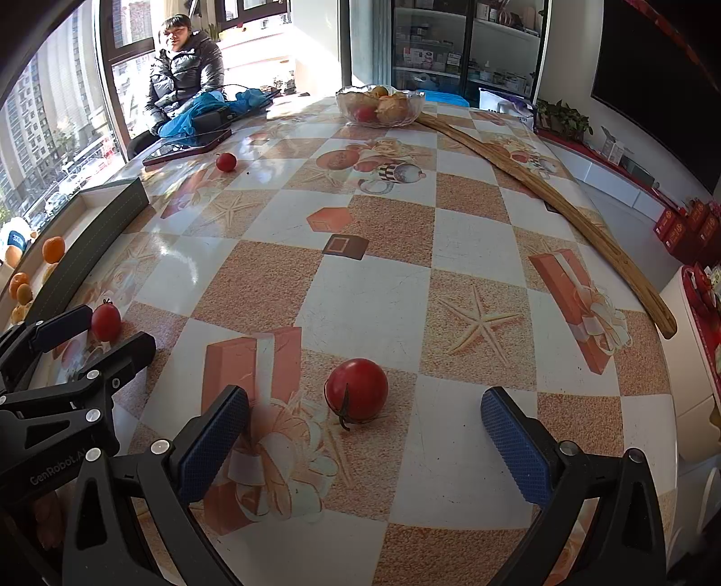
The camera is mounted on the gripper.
Input: Estimate the camera's range to the long wooden stick at <589, 231>. Report lengths in centimetres. No need to be exact.
Output: approximately 17 centimetres
Input: Estimate, in the real 3D scene, the distance from the red tomato at <356, 389> to the long wooden stick at <589, 231>. Report lengths in centimetres. No need to be exact.
Output: approximately 23 centimetres
Input: I'd like the distance from the camera to the red tomato at <356, 389>. Report lengths in centimetres. No need to be exact.
Output: approximately 10 centimetres
